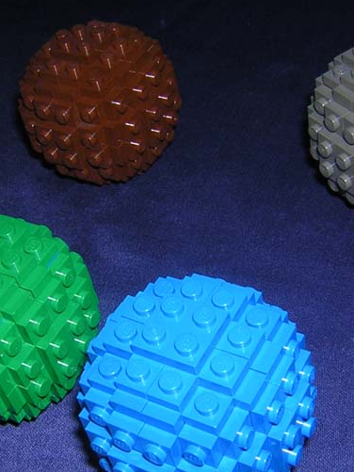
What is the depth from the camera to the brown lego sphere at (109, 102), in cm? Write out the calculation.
Opposite edges: (97, 20), (97, 184)
Real size parallel to the image plane ~ 5.9 cm
Size in pixels = 184 - 20 = 164 px
Focal length ~ 780 px
Distance from the camera = focal length * real size / size in pixels = 780 * 5.9 / 164 = 28.1 cm
